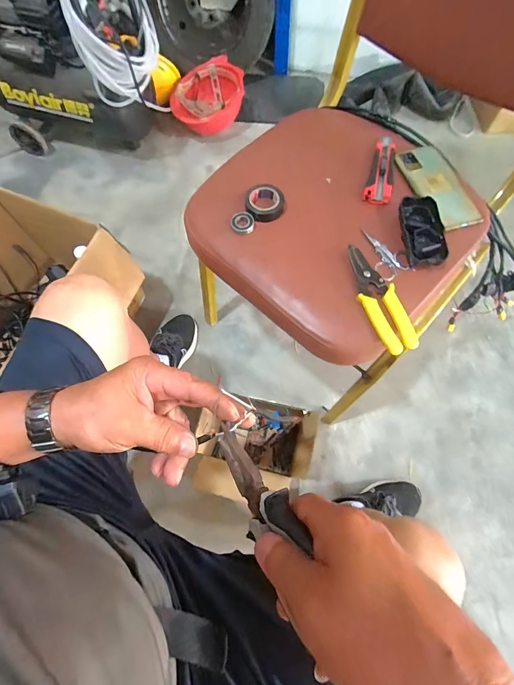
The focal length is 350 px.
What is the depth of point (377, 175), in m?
0.546
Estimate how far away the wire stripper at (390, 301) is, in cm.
47.2
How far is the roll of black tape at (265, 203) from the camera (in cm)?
52.9
